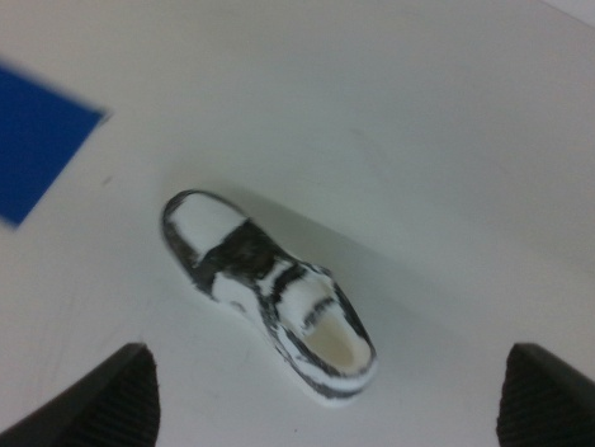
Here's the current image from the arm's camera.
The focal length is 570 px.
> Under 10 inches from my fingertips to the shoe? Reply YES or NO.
YES
